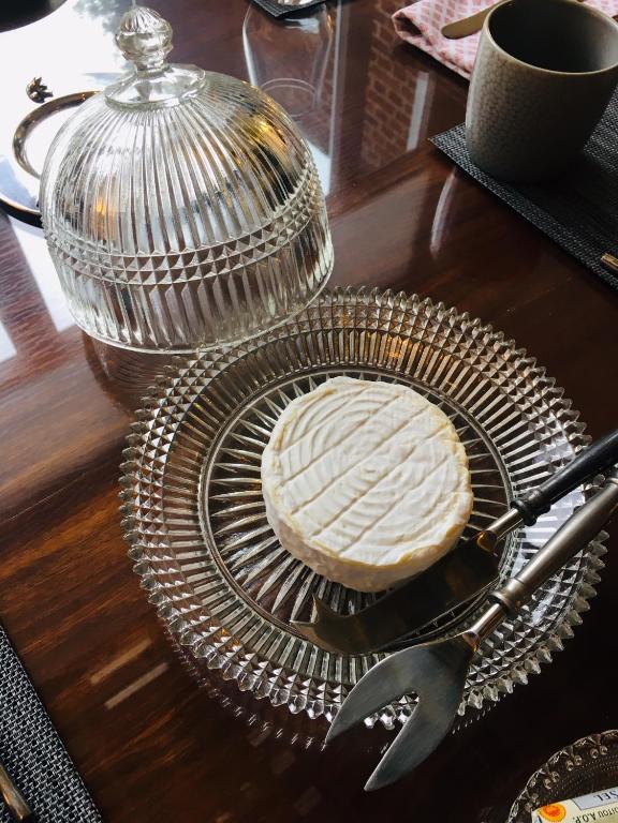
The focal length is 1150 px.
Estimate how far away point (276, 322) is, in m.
0.657
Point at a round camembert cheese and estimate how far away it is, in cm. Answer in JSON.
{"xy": [365, 482], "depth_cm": 57.6}
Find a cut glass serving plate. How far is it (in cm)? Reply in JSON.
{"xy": [233, 529], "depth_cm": 58.4}
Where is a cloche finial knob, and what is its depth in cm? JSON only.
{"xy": [144, 38], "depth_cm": 61.1}
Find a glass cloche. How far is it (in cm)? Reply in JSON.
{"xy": [182, 206], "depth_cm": 61.4}
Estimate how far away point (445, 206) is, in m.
0.756
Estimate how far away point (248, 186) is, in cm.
62.3
